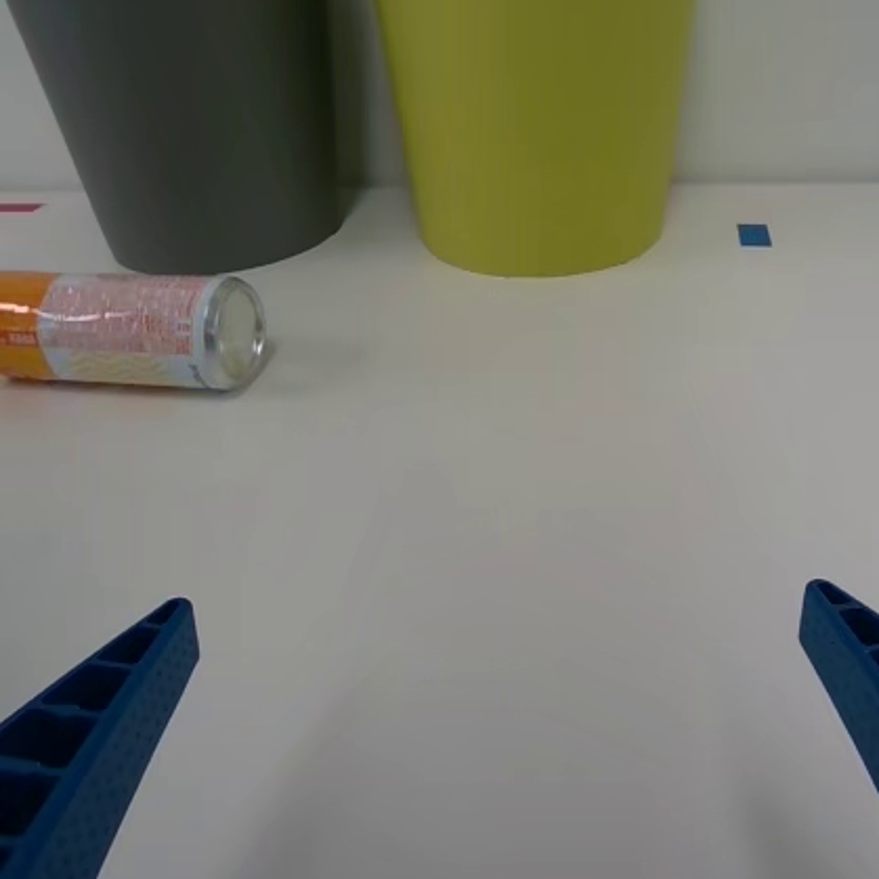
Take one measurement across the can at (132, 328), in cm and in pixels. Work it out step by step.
True span ~ 4.9 cm
Edge pixels: (131, 383), (133, 276)
Apparent span = sqrt((133 - 131)**2 + (383 - 276)**2) = 107 px
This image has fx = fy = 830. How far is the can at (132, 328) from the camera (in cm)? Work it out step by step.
Distance = focal length * true span / apparent span = 830 * 4.9 / 107 = 38.0 cm
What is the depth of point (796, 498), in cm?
30.3
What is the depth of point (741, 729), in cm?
22.2
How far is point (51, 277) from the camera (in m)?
0.386
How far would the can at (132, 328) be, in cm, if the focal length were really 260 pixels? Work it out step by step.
Distance = focal length * true span / apparent span = 260 * 4.9 / 107 = 11.9 cm
